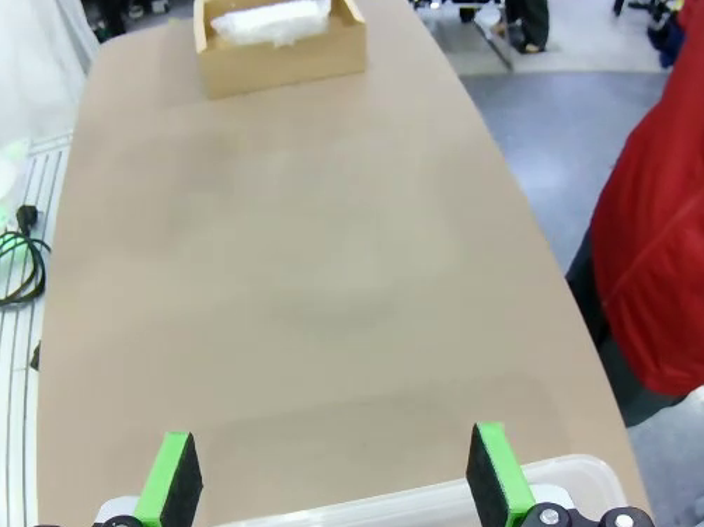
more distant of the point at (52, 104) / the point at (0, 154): The point at (52, 104)
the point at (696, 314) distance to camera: 50.2 centimeters
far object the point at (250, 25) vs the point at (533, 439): The point at (250, 25)
